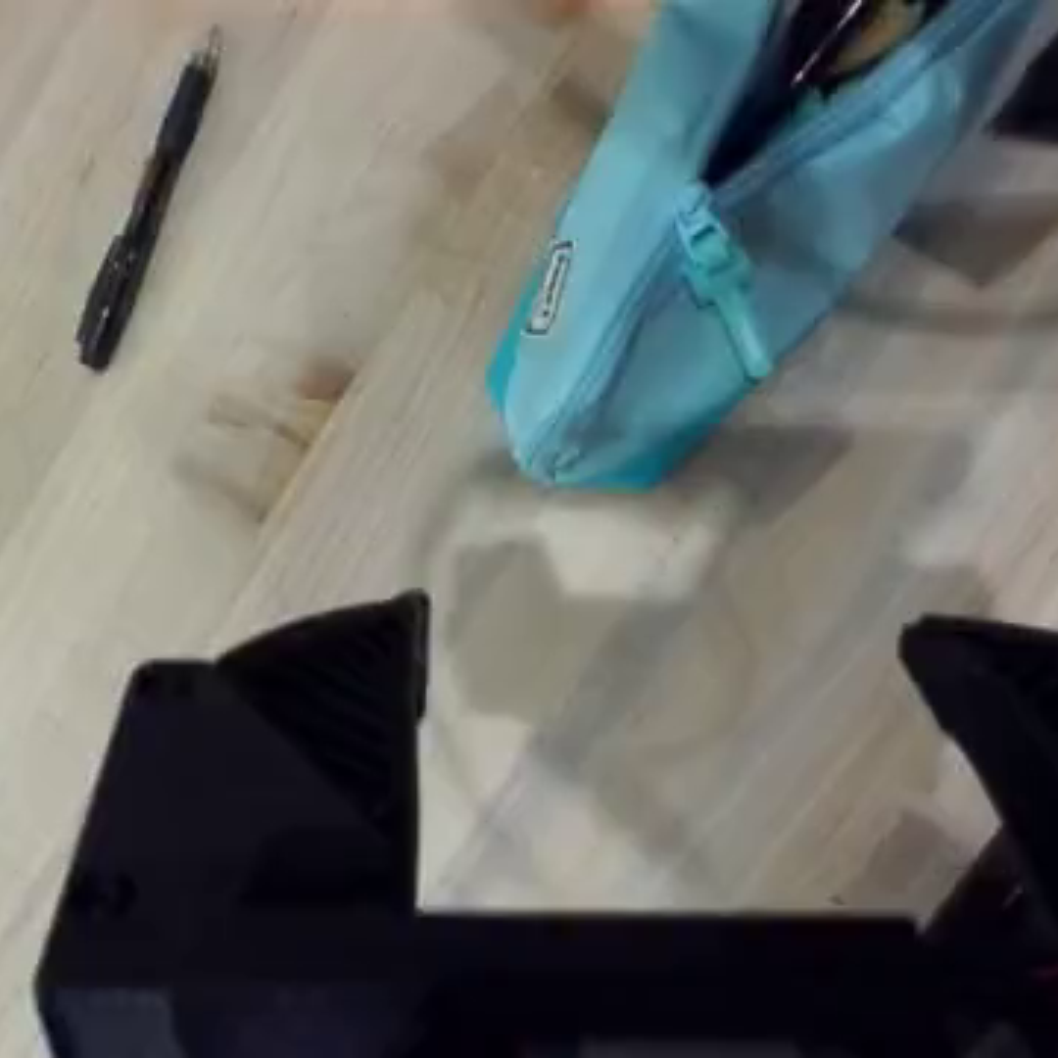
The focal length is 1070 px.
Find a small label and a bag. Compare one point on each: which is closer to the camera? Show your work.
Small label: at (545, 310), depth: about 37.0 cm
Bag: at (695, 268), depth: about 31.7 cm
Depths: 31.7 < 37.0
Closer to the camera: bag
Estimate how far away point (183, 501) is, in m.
0.44
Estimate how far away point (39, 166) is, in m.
0.45
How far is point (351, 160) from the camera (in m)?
0.42
